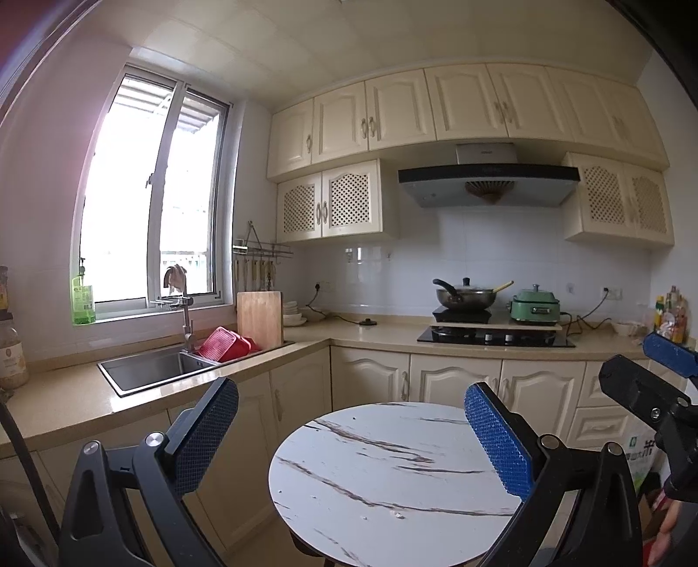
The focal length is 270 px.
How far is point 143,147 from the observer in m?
0.970

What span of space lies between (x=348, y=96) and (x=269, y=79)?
537mm

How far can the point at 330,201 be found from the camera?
5.006ft

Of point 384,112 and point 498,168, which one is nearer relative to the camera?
point 498,168

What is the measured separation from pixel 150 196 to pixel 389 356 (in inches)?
56.29

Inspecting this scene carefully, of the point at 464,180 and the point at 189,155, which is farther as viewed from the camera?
the point at 189,155

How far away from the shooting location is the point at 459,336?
115.6 centimetres

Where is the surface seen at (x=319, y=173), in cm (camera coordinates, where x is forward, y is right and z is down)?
(153.8, -17.0, -79.2)

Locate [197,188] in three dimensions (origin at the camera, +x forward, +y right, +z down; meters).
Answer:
(1.366, -0.898, -0.692)

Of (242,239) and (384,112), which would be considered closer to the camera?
(384,112)

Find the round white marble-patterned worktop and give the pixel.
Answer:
(384,471)

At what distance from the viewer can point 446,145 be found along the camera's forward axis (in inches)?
44.13

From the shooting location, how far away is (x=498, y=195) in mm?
1193

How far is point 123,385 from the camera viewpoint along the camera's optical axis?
0.673m

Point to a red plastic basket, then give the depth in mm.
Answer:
(225, 345), 991 mm

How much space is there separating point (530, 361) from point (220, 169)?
1.909 meters

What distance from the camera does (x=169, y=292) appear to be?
1.090 metres

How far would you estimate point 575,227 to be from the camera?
102.6cm

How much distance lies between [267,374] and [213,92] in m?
1.766
